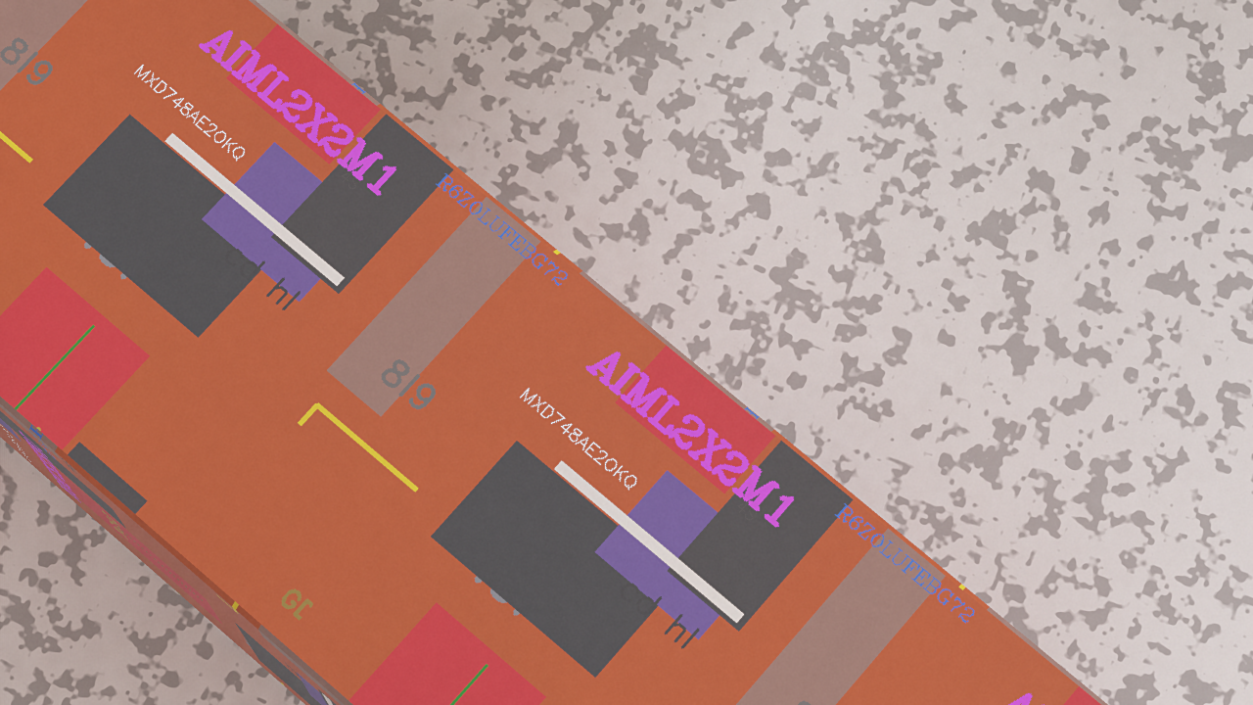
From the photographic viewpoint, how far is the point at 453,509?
1.569ft

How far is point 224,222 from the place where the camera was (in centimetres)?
49.1

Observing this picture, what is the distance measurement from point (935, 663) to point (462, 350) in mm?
83

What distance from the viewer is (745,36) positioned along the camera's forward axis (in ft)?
1.861

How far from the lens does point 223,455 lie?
481mm

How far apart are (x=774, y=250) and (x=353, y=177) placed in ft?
0.304

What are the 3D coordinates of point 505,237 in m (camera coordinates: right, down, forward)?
(-0.018, -0.017, 0.489)

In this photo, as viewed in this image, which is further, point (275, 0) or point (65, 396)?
point (275, 0)

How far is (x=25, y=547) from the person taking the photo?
1.785 ft

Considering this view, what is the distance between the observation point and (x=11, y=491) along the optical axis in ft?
1.794

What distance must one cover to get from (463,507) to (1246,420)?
0.477 feet

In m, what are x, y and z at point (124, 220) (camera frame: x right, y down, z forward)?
(-0.075, -0.020, 0.491)

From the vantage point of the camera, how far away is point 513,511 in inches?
18.81

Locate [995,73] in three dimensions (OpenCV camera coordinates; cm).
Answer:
(6.3, -4.8, 56.5)

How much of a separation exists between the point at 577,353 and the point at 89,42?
8.9 centimetres

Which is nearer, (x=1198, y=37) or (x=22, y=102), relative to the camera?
(x=22, y=102)

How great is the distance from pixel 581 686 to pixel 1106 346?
0.128m

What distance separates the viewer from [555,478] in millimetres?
479

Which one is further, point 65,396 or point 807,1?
point 807,1

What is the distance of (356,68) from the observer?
567 millimetres

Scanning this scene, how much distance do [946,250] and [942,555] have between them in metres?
0.053
